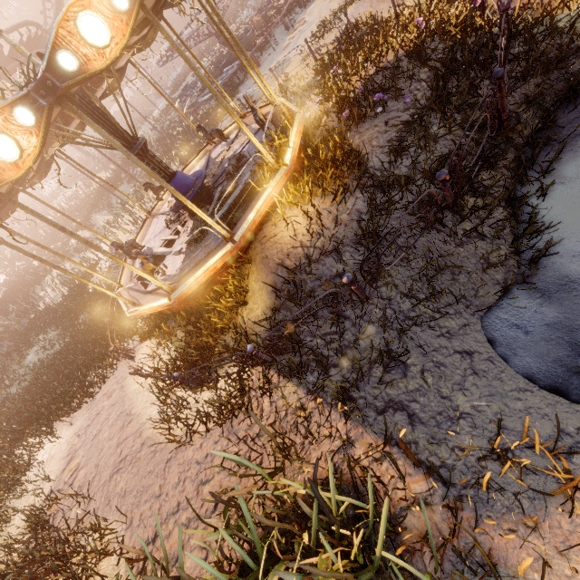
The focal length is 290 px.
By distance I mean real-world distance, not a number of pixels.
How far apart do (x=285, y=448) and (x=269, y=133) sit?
7865mm

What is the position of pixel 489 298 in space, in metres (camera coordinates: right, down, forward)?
(2.93, 0.13, 4.25)

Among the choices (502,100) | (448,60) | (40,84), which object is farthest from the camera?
(448,60)

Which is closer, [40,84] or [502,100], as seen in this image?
[40,84]

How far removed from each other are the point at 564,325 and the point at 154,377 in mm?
7609

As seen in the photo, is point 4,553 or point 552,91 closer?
point 552,91

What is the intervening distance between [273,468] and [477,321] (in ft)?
11.8

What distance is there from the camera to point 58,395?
9297 millimetres

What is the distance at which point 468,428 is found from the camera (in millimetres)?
3346

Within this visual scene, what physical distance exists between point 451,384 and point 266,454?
2.74m

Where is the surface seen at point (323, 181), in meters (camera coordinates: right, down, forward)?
(0.70, -2.25, 6.01)

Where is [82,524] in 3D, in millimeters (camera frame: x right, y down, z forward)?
(-3592, 4045, 5008)

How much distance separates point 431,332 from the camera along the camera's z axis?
14.1ft

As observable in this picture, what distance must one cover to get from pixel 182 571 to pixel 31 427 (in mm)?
8006

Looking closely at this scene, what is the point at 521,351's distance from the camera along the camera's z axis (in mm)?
3756

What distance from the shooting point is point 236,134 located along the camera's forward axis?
33.3 feet

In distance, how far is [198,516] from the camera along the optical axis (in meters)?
3.91

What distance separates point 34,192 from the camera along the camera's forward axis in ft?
170

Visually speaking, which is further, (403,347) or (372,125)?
(372,125)

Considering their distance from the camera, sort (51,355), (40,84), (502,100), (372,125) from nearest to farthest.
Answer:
(40,84) < (502,100) < (372,125) < (51,355)

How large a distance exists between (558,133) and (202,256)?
6993mm

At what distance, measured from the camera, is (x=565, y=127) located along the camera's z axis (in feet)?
15.9

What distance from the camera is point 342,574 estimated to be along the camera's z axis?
99.7 inches
